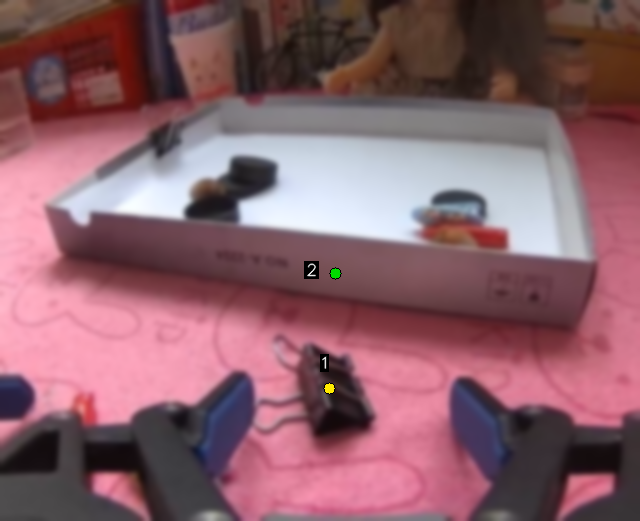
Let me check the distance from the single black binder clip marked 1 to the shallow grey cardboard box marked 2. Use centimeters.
Around 6.5 cm.

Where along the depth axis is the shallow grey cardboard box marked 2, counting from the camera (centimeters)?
Around 22.1 cm.

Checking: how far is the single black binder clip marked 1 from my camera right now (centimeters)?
Around 16.9 cm.

